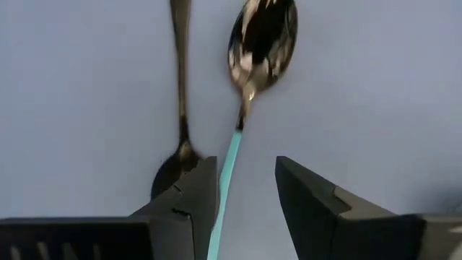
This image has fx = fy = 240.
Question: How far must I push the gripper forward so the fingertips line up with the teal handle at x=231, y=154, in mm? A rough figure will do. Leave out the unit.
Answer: 29

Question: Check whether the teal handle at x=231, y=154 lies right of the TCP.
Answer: No.

